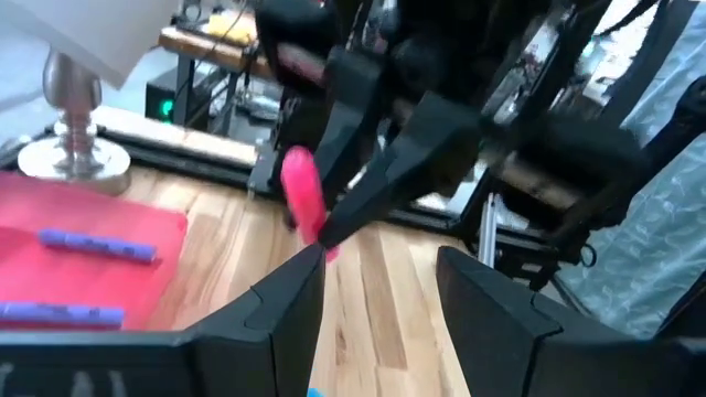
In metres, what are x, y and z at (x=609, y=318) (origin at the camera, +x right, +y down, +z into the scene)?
(1.461, 0.668, 2.032)

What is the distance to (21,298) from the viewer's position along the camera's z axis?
0.343 metres

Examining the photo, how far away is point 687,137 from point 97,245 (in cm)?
90.4

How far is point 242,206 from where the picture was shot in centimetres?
58.8

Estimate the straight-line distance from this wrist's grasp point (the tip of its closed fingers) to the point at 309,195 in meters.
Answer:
0.035

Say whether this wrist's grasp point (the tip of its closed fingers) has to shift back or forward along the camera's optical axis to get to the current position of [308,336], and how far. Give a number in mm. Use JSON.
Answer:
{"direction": "back", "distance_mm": 28}

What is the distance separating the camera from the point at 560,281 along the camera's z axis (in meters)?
2.367

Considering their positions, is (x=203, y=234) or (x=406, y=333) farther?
(x=203, y=234)

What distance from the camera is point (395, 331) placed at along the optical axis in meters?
0.458

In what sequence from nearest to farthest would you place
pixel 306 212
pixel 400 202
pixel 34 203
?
pixel 306 212 → pixel 400 202 → pixel 34 203

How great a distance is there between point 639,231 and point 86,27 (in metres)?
2.453

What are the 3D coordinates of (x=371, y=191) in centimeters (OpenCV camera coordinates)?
(0.7, -0.4, 14.5)

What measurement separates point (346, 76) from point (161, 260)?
381 mm

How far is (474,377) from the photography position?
8.2 centimetres

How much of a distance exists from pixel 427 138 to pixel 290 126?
440 millimetres

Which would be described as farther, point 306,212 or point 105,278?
point 105,278

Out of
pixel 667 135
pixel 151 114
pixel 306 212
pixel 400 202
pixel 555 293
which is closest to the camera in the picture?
pixel 306 212

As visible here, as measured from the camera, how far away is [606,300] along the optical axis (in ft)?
6.786

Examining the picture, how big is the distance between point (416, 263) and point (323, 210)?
19.35 inches

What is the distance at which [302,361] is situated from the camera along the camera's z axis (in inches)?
3.09

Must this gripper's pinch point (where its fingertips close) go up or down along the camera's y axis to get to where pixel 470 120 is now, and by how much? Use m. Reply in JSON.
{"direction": "up", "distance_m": 0.051}

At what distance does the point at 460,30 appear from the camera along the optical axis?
15.6 cm

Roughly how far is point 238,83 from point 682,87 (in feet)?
8.646

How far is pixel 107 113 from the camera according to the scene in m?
0.679

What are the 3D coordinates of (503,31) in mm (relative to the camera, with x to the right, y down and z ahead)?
(60, -69, 144)

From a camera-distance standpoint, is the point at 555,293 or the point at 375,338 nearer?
the point at 375,338

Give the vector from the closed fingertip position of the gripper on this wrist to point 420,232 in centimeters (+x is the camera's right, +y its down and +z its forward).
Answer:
(11.8, 4.0, 58.6)
